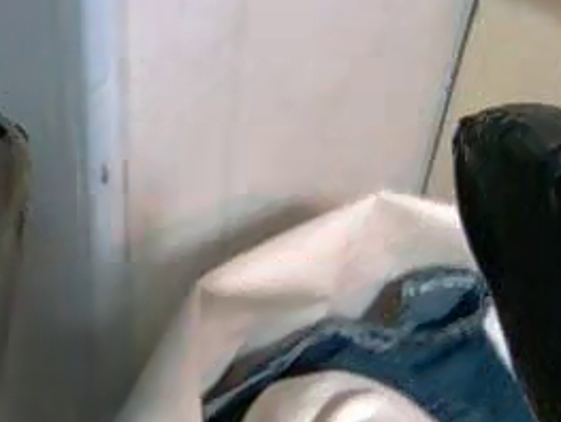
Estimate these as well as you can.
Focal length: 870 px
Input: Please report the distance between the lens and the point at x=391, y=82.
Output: 0.40 m
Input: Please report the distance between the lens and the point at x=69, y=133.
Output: 0.28 m
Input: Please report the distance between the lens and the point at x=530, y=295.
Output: 0.09 m
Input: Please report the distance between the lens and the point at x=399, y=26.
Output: 0.38 m
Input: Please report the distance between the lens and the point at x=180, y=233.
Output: 0.34 m
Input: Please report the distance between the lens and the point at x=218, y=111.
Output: 0.32 m
